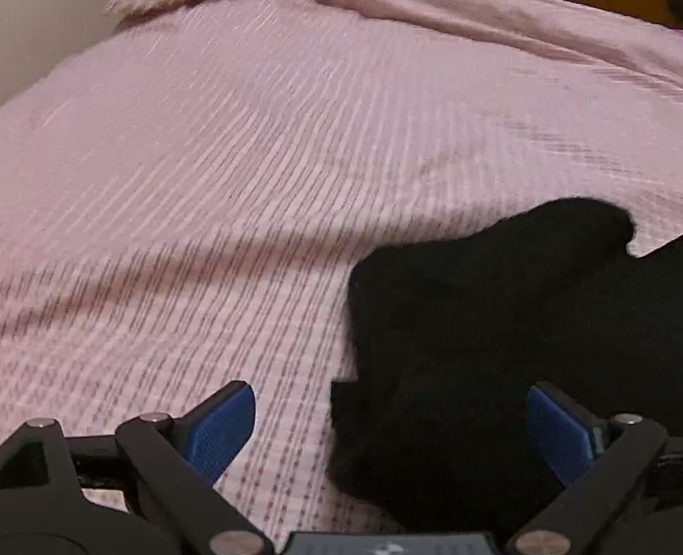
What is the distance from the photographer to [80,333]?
26.4cm

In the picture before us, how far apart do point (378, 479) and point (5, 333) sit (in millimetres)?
224

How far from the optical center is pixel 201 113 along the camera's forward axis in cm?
47.1

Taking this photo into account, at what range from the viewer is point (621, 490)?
0.069 metres

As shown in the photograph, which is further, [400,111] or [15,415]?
[400,111]

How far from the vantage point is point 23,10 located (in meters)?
1.469

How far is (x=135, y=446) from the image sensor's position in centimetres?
8.8

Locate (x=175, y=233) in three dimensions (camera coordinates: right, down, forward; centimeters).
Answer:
(-10.2, -2.7, 30.7)

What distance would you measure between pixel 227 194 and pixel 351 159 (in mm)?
106

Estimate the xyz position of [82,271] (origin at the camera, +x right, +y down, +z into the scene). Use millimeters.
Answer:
(-154, -3, 283)

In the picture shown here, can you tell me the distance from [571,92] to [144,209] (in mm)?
542

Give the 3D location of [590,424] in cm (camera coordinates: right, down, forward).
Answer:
(5.4, 3.3, 10.2)

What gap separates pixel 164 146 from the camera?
417 mm

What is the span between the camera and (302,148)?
1.380ft

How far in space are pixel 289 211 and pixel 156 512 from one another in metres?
0.271

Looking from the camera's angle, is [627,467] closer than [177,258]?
Yes

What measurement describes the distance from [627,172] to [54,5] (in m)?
2.105

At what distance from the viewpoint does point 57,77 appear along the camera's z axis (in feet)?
1.852

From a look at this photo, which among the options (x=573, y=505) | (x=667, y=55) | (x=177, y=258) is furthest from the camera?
(x=667, y=55)

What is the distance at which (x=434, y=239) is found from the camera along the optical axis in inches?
12.52

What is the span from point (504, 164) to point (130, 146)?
32.1cm

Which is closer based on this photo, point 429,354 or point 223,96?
point 429,354

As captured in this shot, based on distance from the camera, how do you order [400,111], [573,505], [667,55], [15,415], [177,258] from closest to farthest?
[573,505] → [15,415] → [177,258] → [400,111] → [667,55]
